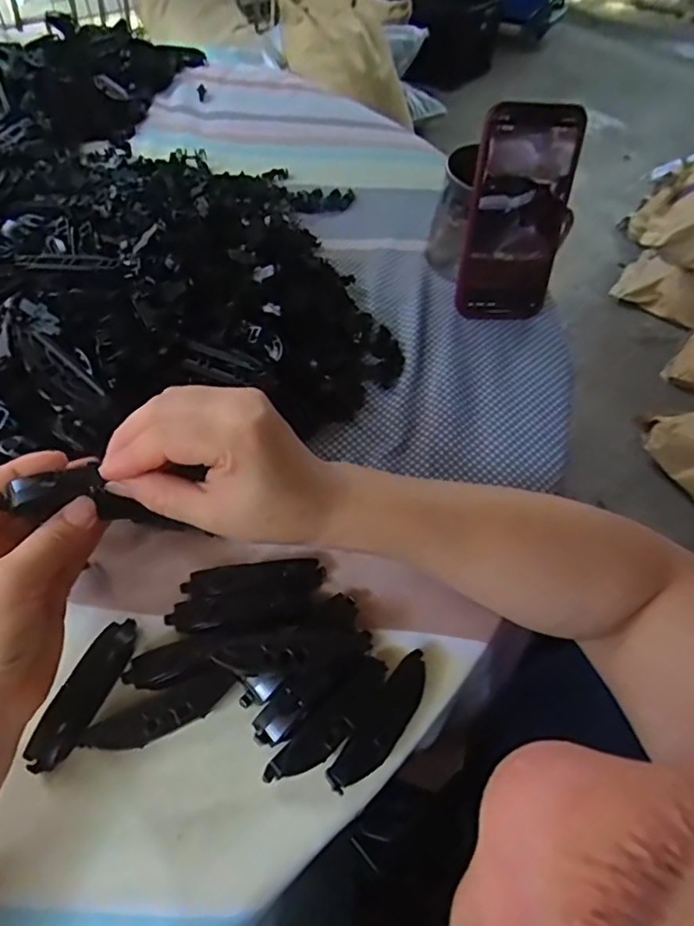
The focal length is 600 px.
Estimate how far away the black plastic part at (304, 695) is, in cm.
31.2
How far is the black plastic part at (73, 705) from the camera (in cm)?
30.5
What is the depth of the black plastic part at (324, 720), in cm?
30.1
